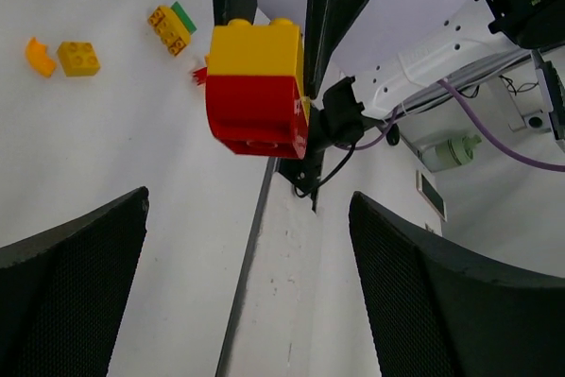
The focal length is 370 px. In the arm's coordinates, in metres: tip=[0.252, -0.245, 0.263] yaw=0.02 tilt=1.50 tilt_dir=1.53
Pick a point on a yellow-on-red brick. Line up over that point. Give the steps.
Yellow-on-red brick: pixel (255, 104)
Going straight down, the gripper lands at: (53, 296)
Gap right in the picture ~ -0.023 m (measured in the arm's xy plane; from this camera angle, the point appears right of the landing spot)
Gap up in the picture ~ 0.015 m
Picture right, in the arm's axes = (cos(yaw), sin(yaw)) = (cos(0.02), sin(0.02)) = (1.000, 0.020)
Picture up, in the arm's axes = (-sin(yaw), cos(yaw)) = (-0.020, 1.000)
Move = gap right * picture right + gap up * picture up = -0.023 * (1.000, 0.020) + 0.015 * (-0.020, 1.000) = (-0.023, 0.015) m
Target = tip + move = (0.252, -0.245) + (-0.023, 0.015) = (0.229, -0.230) m
Distance to move = sqrt((-0.023)**2 + 0.015**2) = 0.027 m
Lined up before moving (within 0.02 m)? 0.027 >= 0.02, so no
